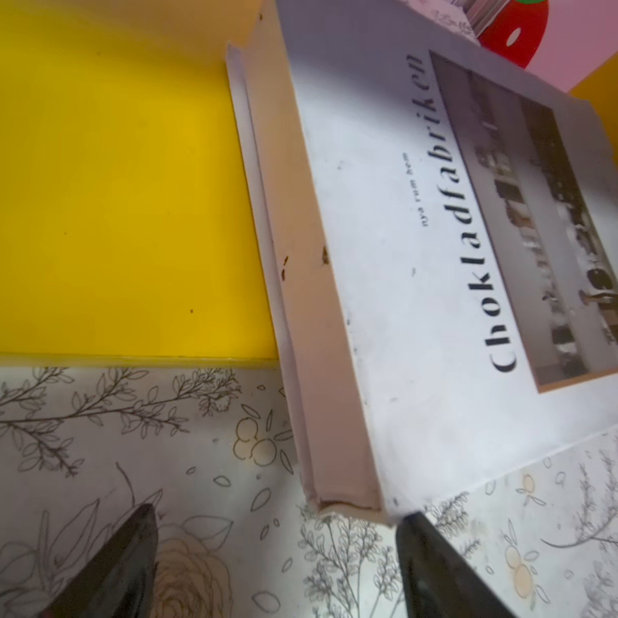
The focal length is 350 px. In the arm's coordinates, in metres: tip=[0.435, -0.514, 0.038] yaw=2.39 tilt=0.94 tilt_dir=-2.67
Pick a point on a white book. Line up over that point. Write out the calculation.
White book: pixel (440, 256)
Going straight down, the gripper lands at: (244, 517)
Offset right in the image ≈ 0.046 m
Offset up in the image ≈ 0.074 m
Image right, in the arm's axes = (cos(yaw), sin(yaw)) = (cos(2.39), sin(2.39)) = (-0.731, 0.683)
Image up, in the arm's axes = (-sin(yaw), cos(yaw)) = (-0.683, -0.731)
Move = offset right × image right + offset up × image up = 0.046 × (-0.731, 0.683) + 0.074 × (-0.683, -0.731) = (-0.084, -0.023) m
Goal = tip + move = (0.435, -0.514) + (-0.084, -0.023) = (0.351, -0.537) m
Distance to move = √((-0.084)² + (-0.023)²) = 0.087 m
Lined up already (within 0.02 m)? 0.087 ≥ 0.02, so no
